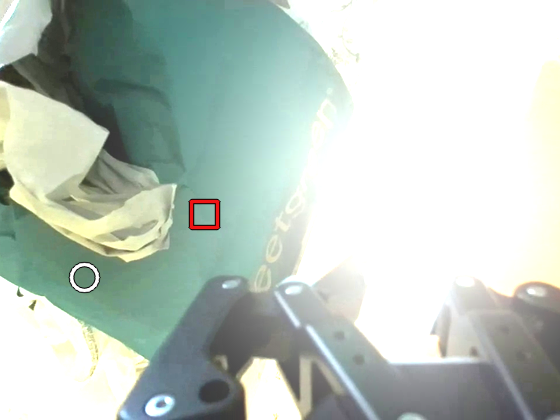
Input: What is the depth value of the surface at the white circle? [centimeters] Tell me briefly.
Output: Roughly 30.6 cm.
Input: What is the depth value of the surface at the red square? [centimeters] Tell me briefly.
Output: The depth is 30.2 cm.
